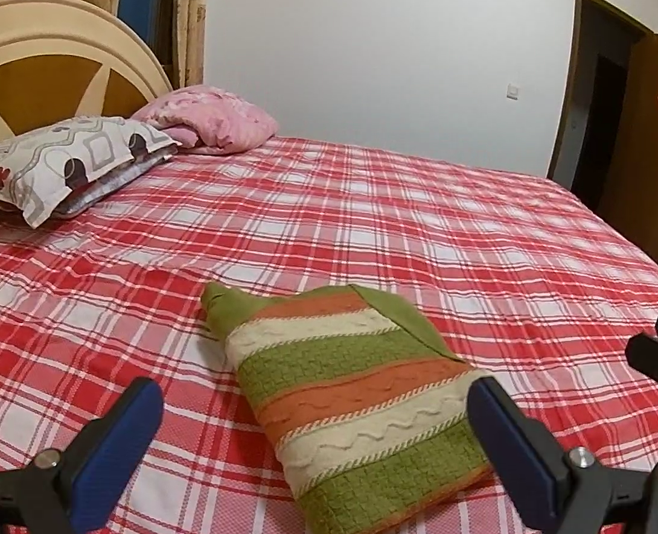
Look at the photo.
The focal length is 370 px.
How far off is point column 281, row 100 from point column 81, row 210 (metres)?
1.59

how far away is point column 438, row 116 from the camera in this shot
Give it in metres.
2.10

How do point column 434, row 172 and point column 609, row 294 compare, which is closer to the camera?
point column 609, row 294

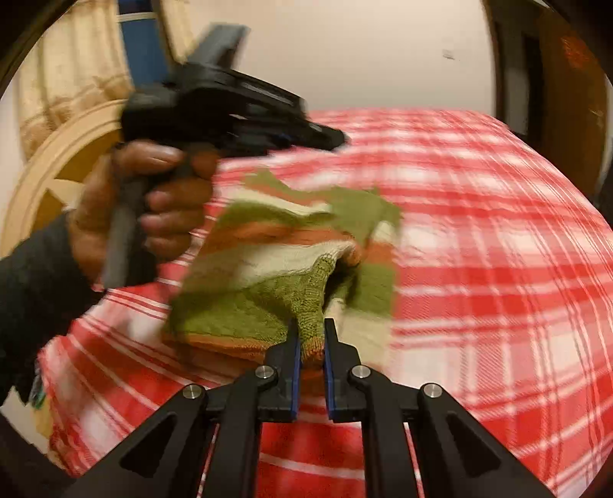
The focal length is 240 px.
How far off is point column 230, row 181 from point column 458, row 338 (metres)?
0.51

how far away is point column 443, row 93 from the camera in this shot
Give it in metres.
1.29

How do point column 399, row 205 and point column 230, row 181 compare, which is closer to the camera?
point column 399, row 205

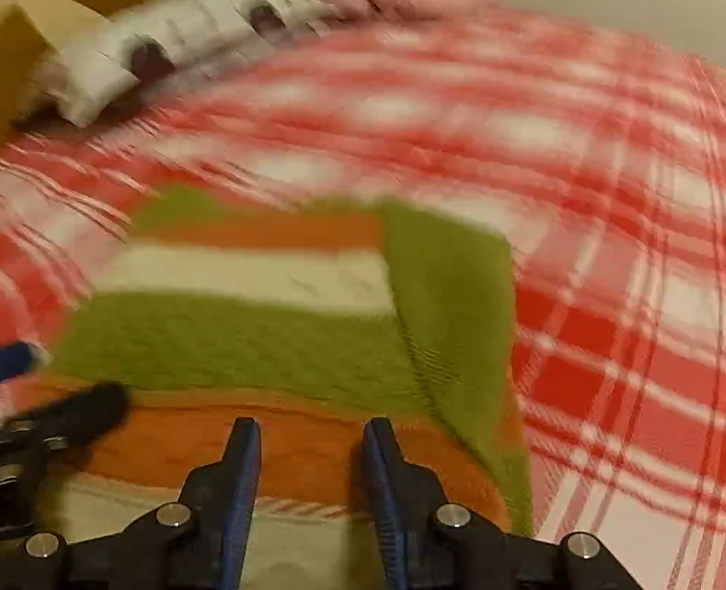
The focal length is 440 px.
How far off is point column 162, row 305 from point column 379, row 407 (metres)?
0.11

how far away is point column 379, row 407 from the camera in this shot
Give it in metres.
0.15

How do point column 162, row 305 and point column 406, row 392 compare, which is closer to the camera?
point column 406, row 392

